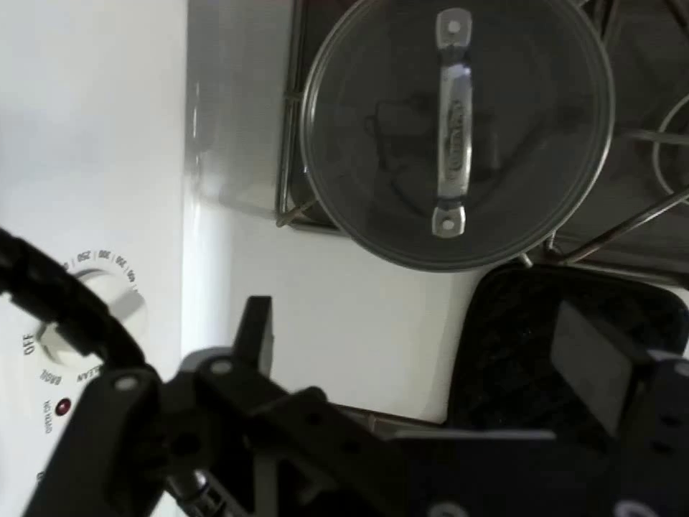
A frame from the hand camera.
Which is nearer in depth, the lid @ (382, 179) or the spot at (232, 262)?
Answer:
The lid @ (382, 179).
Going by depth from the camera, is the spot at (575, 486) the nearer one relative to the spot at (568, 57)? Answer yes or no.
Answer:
Yes.
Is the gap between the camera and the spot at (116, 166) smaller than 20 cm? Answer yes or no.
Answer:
No.
